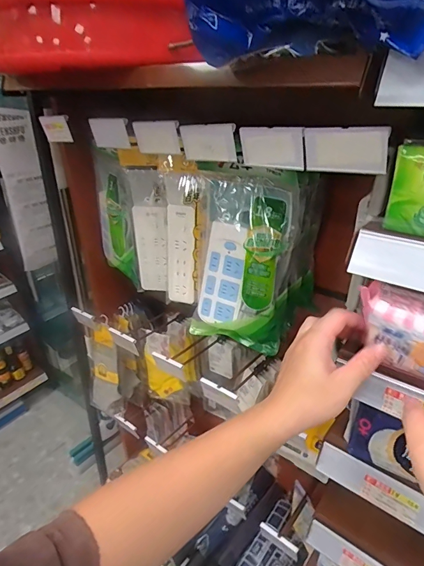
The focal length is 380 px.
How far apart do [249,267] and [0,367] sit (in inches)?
95.45

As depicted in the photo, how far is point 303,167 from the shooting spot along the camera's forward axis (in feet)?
1.307

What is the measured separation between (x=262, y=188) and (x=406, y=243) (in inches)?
10.22

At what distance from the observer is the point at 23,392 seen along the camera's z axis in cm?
254.0

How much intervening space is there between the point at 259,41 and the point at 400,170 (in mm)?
163

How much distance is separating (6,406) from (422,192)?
9.151ft

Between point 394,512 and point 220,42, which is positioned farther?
point 394,512

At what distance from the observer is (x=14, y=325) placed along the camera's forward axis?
99.23 inches

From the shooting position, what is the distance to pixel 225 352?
895mm

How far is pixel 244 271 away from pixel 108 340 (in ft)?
1.704

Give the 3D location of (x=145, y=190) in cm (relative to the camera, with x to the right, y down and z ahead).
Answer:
(-12.6, -17.6, 70.9)

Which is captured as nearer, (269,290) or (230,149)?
(230,149)

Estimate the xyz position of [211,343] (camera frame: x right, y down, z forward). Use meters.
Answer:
(-0.001, 0.142, 0.882)

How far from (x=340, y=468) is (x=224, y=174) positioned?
0.449 meters

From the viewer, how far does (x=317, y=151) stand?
381 mm

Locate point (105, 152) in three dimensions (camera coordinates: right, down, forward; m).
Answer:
(-0.223, -0.272, 0.786)

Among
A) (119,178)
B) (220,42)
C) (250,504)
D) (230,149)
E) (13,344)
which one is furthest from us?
(13,344)

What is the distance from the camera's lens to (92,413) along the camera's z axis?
123.8cm

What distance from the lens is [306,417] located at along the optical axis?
0.368 metres

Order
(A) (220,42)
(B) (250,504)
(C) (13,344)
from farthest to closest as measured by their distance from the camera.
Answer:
(C) (13,344), (B) (250,504), (A) (220,42)

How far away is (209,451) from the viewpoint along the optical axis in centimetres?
37.1

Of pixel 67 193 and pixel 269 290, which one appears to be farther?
pixel 67 193

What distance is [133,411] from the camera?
3.498 feet
